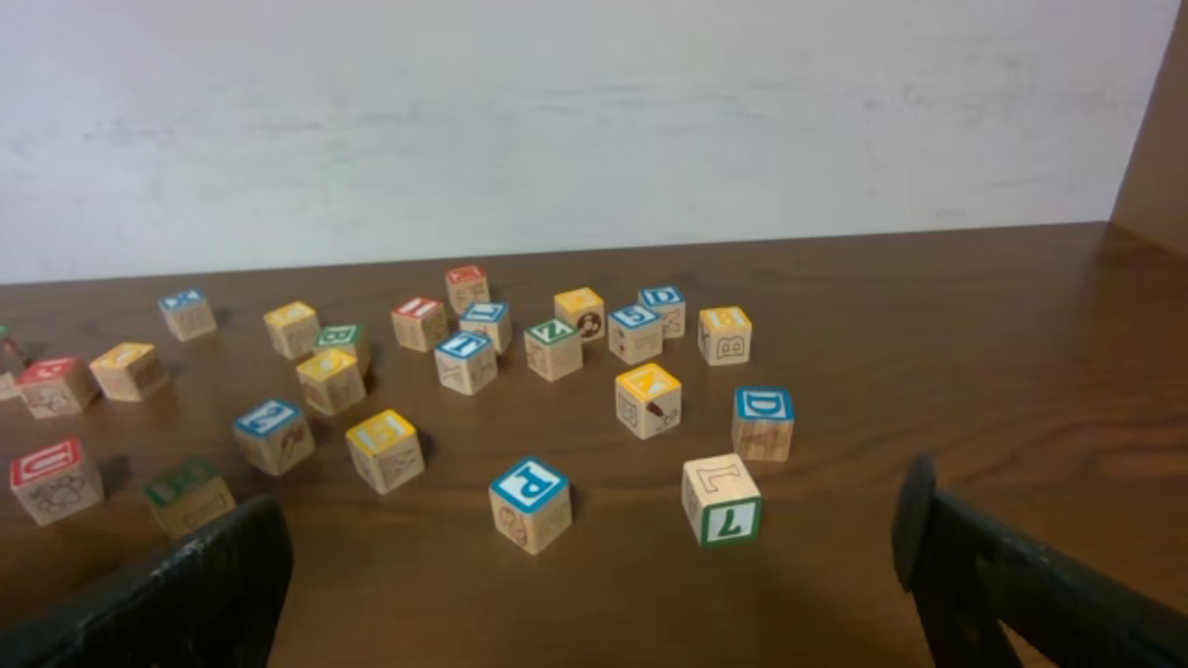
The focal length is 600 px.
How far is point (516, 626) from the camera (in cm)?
26.8
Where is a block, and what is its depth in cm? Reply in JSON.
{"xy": [529, 490], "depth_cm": 29.5}
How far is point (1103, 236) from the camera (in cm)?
60.4
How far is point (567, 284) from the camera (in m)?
0.56
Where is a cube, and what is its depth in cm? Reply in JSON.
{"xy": [56, 481], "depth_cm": 32.7}
